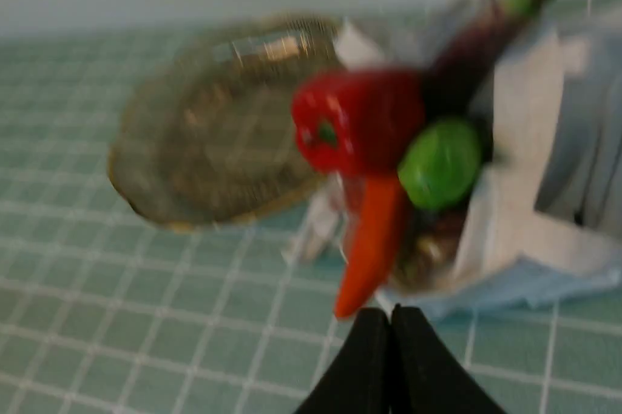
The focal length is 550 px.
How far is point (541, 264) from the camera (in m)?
0.319
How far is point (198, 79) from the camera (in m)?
0.550
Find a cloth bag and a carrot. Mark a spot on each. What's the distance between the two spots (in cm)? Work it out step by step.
Cloth bag: pixel (591, 196), depth ~ 37.6 cm
Carrot: pixel (386, 207), depth ~ 35.5 cm
Gap across the image ~ 14.1 cm
Depth gap = 37.6 - 35.5 = 2.1 cm
Total distance = sqrt(gap across the image**2 + depth gap**2) = sqrt(14.1**2 + 2.1**2) = 14.3 cm
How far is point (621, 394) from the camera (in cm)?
32.4
